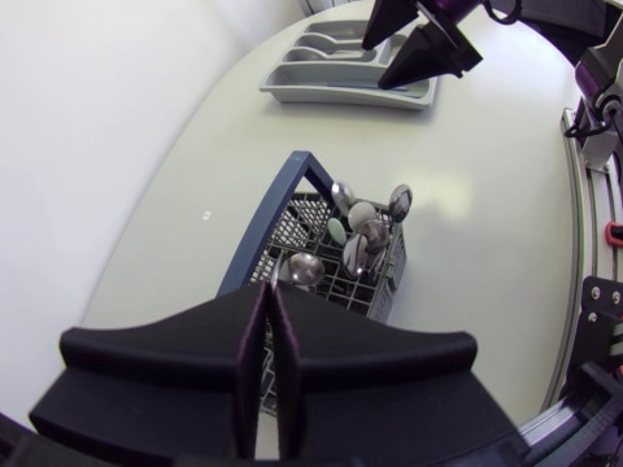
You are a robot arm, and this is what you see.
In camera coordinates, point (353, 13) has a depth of 685 mm.
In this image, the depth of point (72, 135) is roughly 468 mm.
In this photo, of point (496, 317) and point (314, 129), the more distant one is point (314, 129).
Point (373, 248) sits 256 mm from the camera.
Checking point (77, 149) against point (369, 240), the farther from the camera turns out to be point (77, 149).
